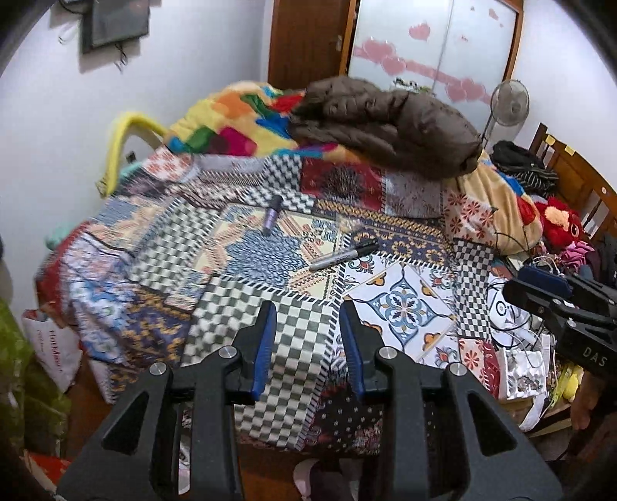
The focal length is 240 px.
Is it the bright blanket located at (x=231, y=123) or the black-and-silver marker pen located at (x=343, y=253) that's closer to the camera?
The black-and-silver marker pen.

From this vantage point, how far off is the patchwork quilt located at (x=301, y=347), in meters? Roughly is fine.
Approximately 0.29 meters.

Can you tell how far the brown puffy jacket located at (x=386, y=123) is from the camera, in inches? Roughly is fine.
Approximately 19 inches.

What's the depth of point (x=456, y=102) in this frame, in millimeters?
Approximately 1570 millimeters.

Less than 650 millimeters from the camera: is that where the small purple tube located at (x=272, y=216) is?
Yes.

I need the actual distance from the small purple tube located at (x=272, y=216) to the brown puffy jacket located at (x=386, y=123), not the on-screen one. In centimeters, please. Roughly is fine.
Approximately 36 centimeters.

